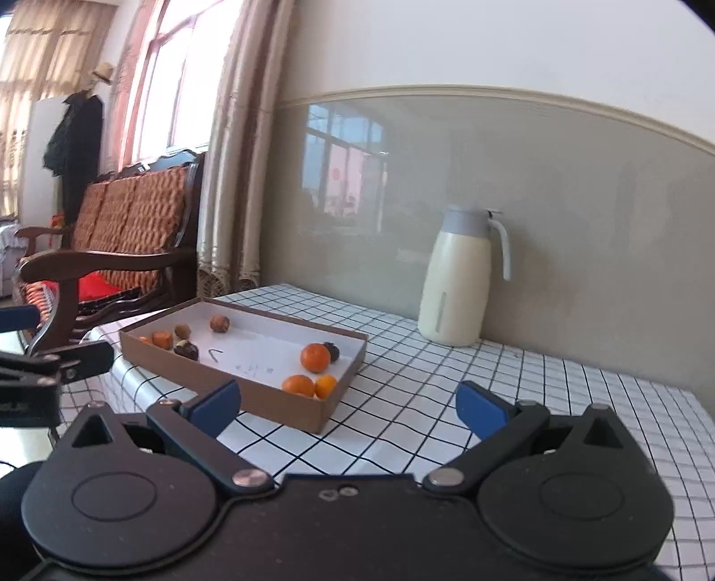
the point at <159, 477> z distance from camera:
2.0 inches
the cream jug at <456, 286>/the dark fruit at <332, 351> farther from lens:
the cream jug
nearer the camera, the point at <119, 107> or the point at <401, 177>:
the point at <401, 177>
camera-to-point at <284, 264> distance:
38.7 inches
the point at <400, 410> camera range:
16.5 inches
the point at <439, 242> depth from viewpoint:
25.2 inches
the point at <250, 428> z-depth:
13.6 inches
